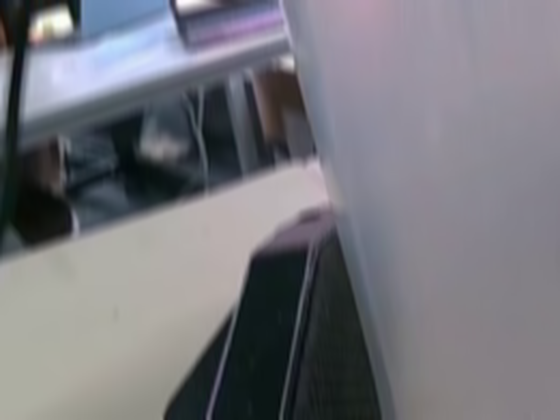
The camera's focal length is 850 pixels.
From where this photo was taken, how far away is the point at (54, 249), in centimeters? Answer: roughly 57.0 centimeters
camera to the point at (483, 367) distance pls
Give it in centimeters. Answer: roughly 8.2 centimeters
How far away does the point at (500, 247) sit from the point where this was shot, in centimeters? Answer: roughly 7.7 centimeters
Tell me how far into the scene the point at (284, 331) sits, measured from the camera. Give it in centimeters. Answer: roughly 7.3 centimeters
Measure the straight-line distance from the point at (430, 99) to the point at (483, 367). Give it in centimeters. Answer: roughly 2.7 centimeters
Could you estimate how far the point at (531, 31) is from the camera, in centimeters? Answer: roughly 7.0 centimeters
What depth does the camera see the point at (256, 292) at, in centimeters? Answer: roughly 8.0 centimeters
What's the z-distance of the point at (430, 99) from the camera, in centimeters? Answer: roughly 7.4 centimeters
